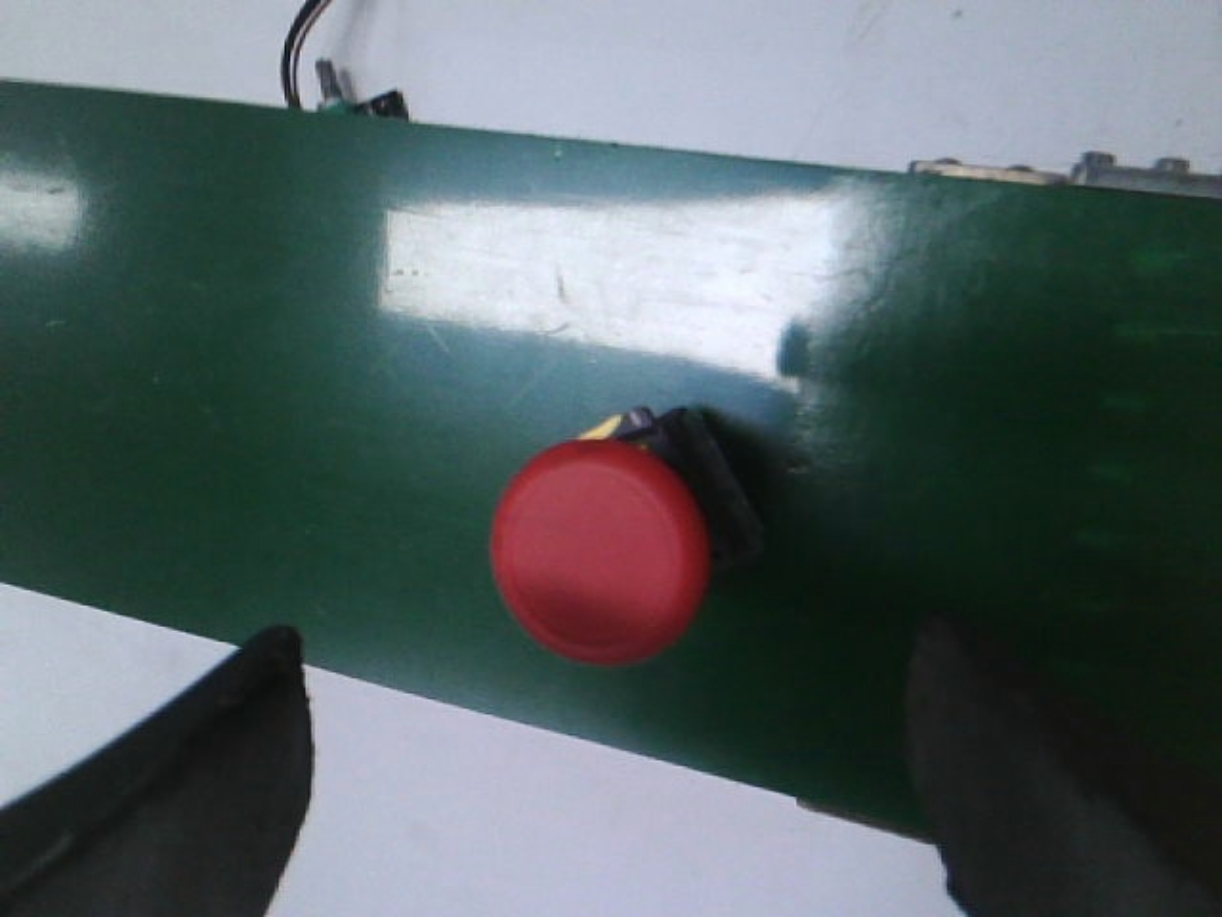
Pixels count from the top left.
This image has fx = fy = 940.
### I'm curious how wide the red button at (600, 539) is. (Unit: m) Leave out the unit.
0.039

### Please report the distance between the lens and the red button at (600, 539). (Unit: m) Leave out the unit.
0.162

